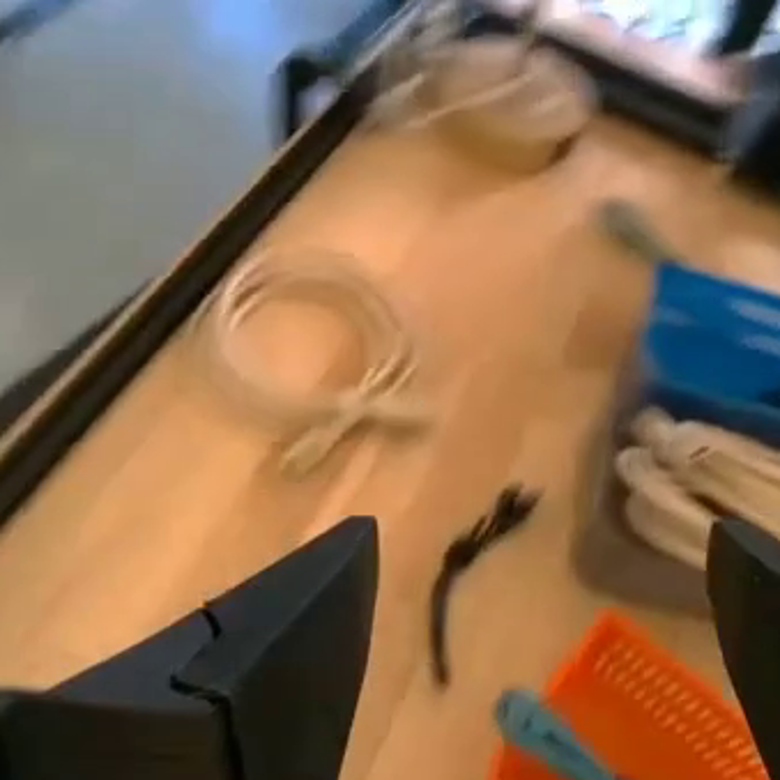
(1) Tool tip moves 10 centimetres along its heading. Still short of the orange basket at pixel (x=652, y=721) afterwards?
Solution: yes
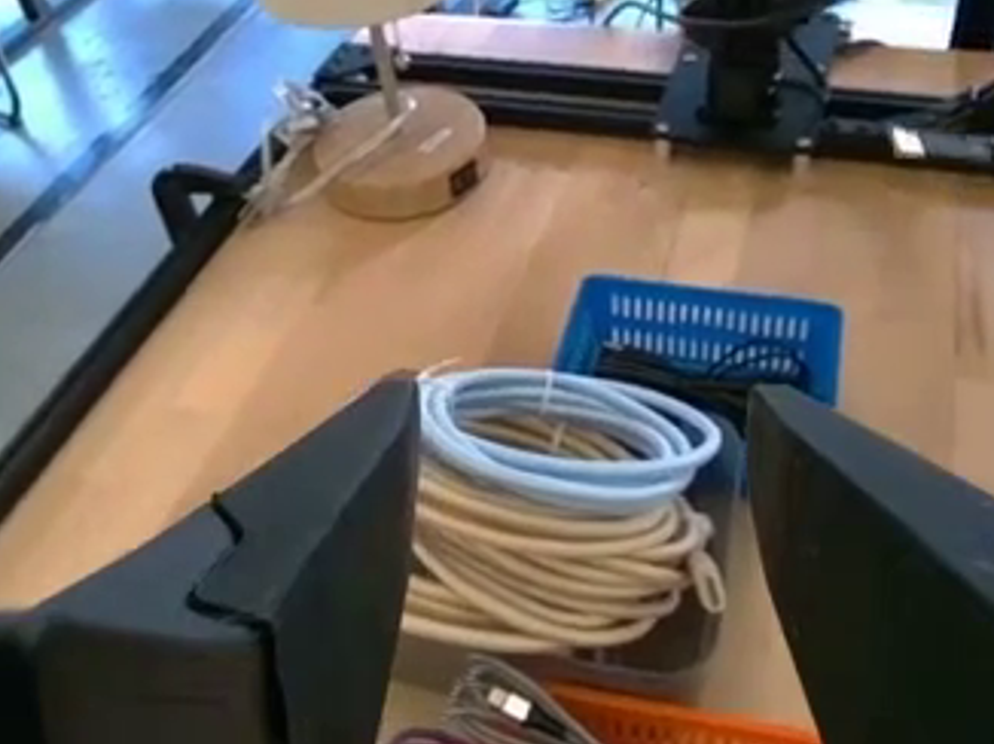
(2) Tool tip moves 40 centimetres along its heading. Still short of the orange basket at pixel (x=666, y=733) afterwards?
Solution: no
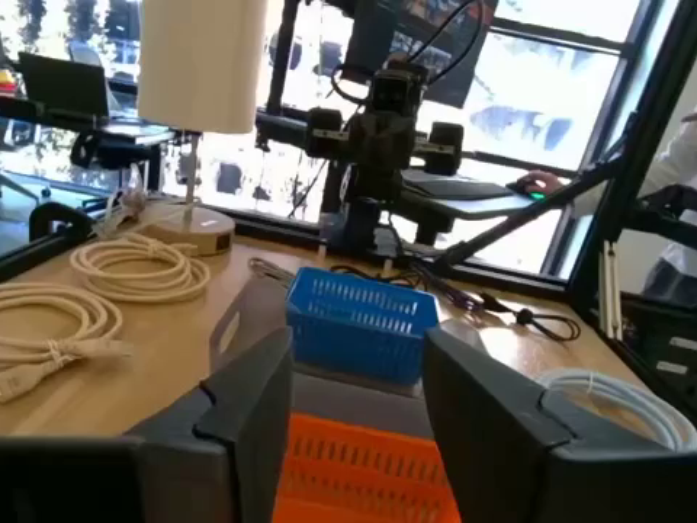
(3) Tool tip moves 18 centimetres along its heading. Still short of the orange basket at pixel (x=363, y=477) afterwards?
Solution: no
